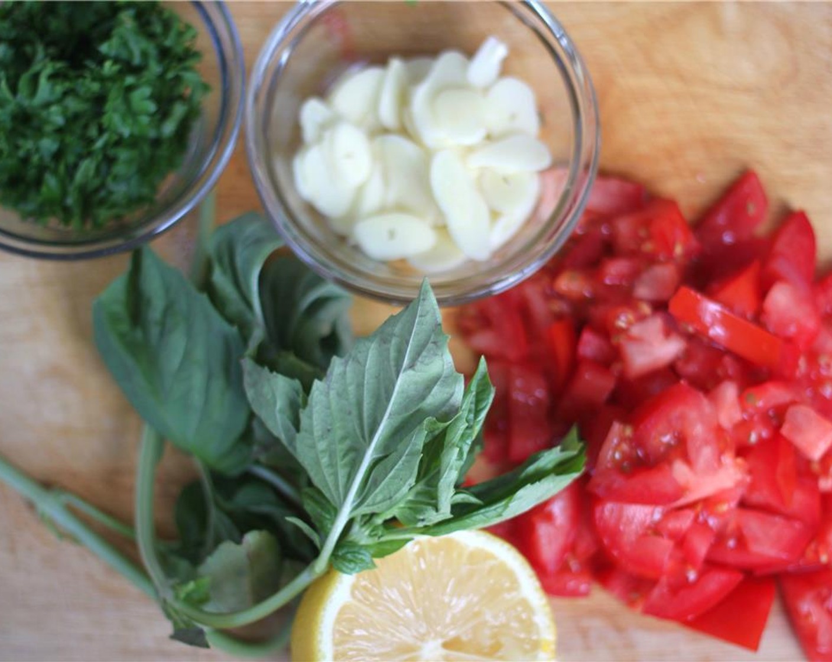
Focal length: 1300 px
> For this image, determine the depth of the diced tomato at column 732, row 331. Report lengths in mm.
305 millimetres
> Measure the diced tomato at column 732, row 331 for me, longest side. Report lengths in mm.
33 millimetres
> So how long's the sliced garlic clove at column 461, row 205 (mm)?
27 millimetres
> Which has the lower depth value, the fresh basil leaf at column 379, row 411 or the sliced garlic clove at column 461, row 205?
the fresh basil leaf
